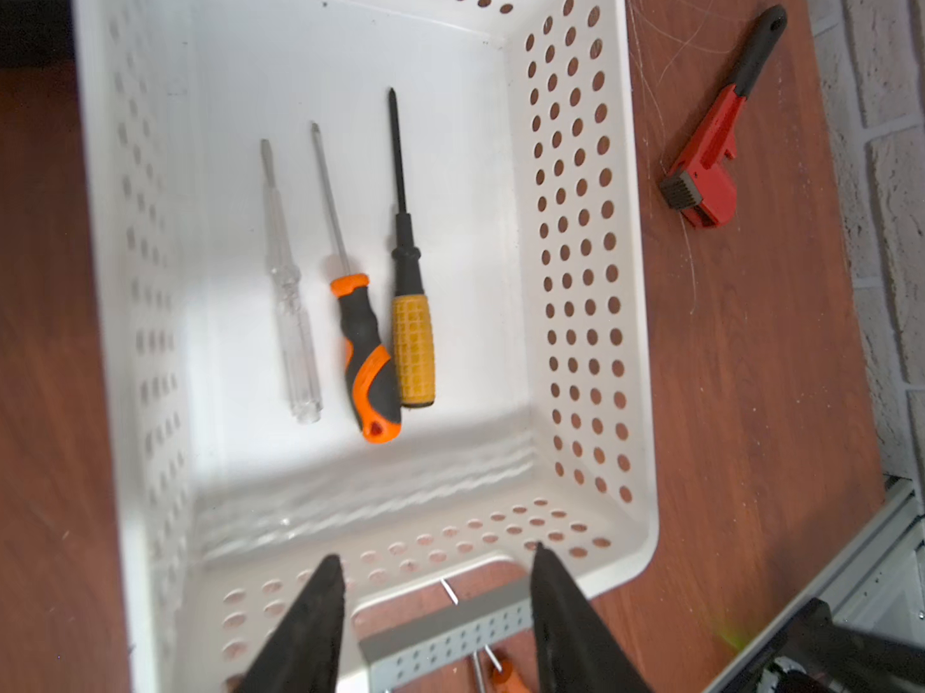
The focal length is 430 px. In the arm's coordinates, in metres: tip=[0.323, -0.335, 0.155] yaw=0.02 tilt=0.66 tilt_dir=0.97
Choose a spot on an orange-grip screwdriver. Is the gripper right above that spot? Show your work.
Orange-grip screwdriver: at (367, 366)
Where the gripper would land: (328, 440)
Gap right in the image ~ 0.016 m
Gap up in the image ~ 0.036 m
Image right, in the arm's axes = (cos(yaw), sin(yaw)) = (cos(0.02), sin(0.02)) = (1.000, 0.020)
Image up, in the arm's axes = (-sin(yaw), cos(yaw)) = (-0.020, 1.000)
Move = gap right * image right + gap up * image up = 0.016 * (1.000, 0.020) + 0.036 * (-0.020, 1.000) = (0.015, 0.036) m
Goal = tip + move = (0.323, -0.335) + (0.015, 0.036) = (0.338, -0.299) m
Length of the move = sqrt(0.015**2 + 0.036**2) = 0.039 m
Lined up (within 0.02 m)? 0.039 >= 0.02, so no
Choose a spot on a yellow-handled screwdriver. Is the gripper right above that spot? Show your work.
Yellow-handled screwdriver: at (412, 339)
Where the gripper would land: (328, 440)
Gap right in the image ~ 0.040 m
Gap up in the image ~ 0.048 m
Image right, in the arm's axes = (cos(yaw), sin(yaw)) = (cos(0.02), sin(0.02)) = (1.000, 0.020)
Image up, in the arm's axes = (-sin(yaw), cos(yaw)) = (-0.020, 1.000)
Move = gap right * image right + gap up * image up = 0.040 * (1.000, 0.020) + 0.048 * (-0.020, 1.000) = (0.039, 0.049) m
Goal = tip + move = (0.323, -0.335) + (0.039, 0.049) = (0.362, -0.286) m
Length of the move = sqrt(0.039**2 + 0.049**2) = 0.063 m
Lined up (within 0.02 m)? 0.063 >= 0.02, so no
